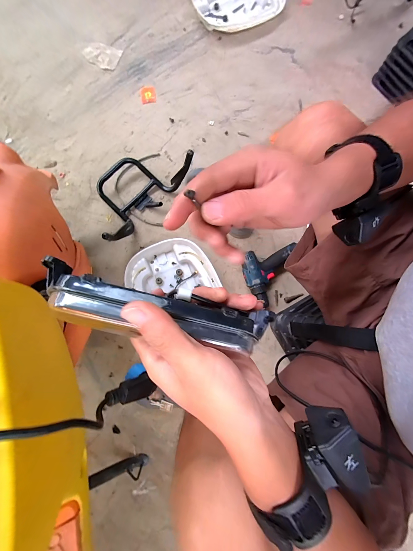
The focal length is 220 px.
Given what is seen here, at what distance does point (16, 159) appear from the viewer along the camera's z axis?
1.329 feet

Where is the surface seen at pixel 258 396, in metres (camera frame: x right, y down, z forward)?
(0.040, 0.094, 0.168)

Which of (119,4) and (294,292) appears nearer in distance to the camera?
(294,292)

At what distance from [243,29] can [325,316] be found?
3.707 ft

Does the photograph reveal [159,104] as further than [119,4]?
No

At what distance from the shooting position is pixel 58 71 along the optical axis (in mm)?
818

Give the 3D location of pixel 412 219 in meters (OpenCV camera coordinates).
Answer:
(0.276, -0.075, 0.291)

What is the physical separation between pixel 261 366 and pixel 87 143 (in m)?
0.94

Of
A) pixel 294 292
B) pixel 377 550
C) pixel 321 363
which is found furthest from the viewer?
pixel 294 292

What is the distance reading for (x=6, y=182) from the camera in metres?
0.36

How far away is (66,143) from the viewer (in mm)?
762

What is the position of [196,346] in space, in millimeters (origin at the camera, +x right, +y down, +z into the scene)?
(-7, 46, 141)

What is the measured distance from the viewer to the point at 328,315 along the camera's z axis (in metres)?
0.40

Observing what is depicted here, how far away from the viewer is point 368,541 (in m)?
0.19

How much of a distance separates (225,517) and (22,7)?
5.428 ft

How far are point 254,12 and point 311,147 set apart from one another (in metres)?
1.05

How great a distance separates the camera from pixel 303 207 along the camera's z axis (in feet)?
0.51

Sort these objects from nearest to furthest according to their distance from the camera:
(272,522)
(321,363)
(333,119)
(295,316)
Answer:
(272,522), (333,119), (321,363), (295,316)

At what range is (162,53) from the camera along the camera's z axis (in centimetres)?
84.5

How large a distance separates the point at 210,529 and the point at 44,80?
1278mm

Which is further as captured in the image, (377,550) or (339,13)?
(339,13)

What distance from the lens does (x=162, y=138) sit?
780 millimetres

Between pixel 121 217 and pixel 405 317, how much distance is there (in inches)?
28.49
